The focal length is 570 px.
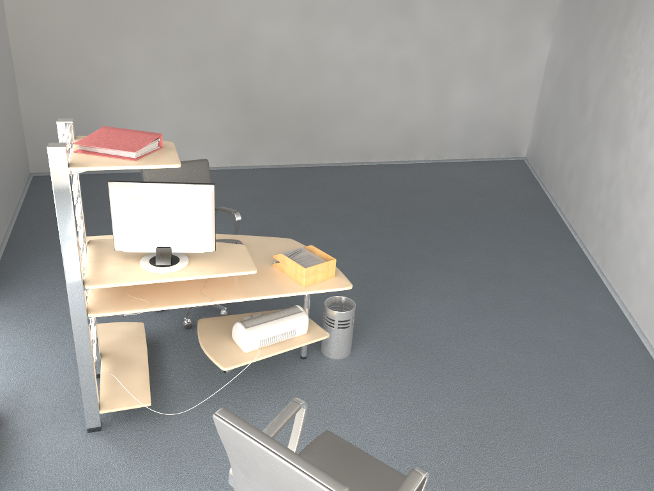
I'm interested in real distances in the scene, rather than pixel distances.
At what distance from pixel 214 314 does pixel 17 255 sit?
196 cm

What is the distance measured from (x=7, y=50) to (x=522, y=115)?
682 centimetres

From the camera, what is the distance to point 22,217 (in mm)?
5549

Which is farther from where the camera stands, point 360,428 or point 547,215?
point 547,215

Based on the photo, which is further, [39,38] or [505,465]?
[39,38]

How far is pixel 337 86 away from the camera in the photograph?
293 inches

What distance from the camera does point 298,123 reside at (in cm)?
747

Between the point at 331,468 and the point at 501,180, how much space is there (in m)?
6.28

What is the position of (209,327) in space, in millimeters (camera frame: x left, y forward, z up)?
(735, 3535, -508)

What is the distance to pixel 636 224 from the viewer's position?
15.3 ft

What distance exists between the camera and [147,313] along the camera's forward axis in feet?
13.6

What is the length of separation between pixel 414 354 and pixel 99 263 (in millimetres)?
2129

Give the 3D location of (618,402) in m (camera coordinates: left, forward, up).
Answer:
(-1.84, 3.58, -0.99)

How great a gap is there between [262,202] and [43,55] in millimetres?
2883

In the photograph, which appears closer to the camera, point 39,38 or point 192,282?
point 192,282

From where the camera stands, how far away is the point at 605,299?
4818 mm

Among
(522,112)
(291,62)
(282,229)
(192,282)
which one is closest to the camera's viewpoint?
(192,282)

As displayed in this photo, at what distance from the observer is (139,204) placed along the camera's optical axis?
111 inches

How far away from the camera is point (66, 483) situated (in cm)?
273

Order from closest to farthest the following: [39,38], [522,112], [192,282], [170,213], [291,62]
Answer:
[170,213] < [192,282] < [39,38] < [291,62] < [522,112]

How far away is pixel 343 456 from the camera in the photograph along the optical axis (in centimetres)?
228

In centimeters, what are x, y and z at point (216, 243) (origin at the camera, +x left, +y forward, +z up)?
(63, 322, 1)

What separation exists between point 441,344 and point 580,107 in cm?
393
